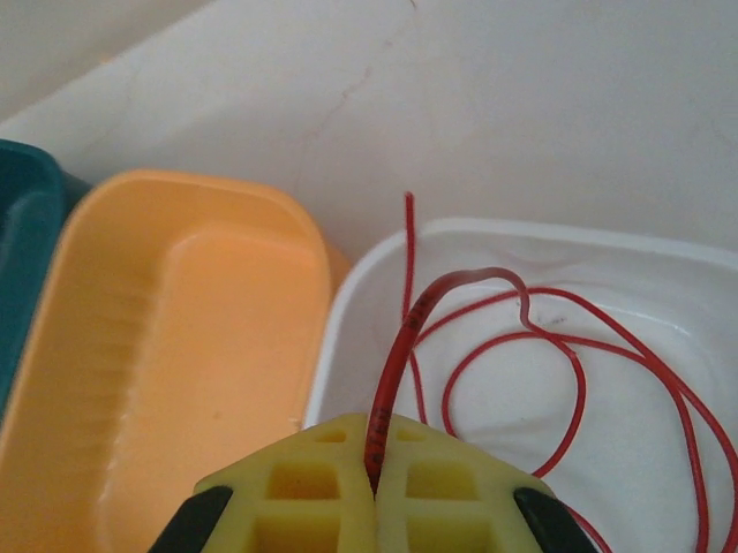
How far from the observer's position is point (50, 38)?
0.335m

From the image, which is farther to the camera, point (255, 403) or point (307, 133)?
point (307, 133)

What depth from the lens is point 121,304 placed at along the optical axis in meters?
0.269

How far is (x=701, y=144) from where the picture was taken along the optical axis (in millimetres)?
196

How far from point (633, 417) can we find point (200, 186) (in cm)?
21.5

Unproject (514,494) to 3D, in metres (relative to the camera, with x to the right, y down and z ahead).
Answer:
(0.020, 0.030, 0.062)

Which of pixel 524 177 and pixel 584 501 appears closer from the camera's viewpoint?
pixel 584 501

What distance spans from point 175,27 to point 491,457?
37.1 centimetres

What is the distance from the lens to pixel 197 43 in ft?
1.045

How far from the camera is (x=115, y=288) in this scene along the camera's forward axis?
0.869 ft

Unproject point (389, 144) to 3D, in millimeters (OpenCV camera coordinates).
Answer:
(12, -73, 251)

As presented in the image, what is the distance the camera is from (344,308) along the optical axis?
174 mm

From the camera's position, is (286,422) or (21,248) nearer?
(286,422)

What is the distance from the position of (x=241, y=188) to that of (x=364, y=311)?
77mm

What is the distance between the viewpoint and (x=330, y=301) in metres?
0.176

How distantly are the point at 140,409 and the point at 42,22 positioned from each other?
283mm

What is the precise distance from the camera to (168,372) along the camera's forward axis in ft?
0.899
